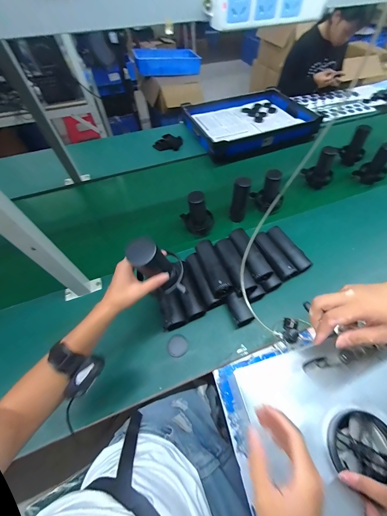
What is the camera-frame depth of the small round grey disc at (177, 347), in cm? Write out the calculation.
Edges: (177, 334), (177, 358)
True span parallel to the image plane ≈ 6.0 cm
Span in the image = 358 - 334 = 24 px
Focal length ≈ 220 px
Distance = focal length · true span / span in the image = 220 · 6.0 / 24 = 55.0 cm
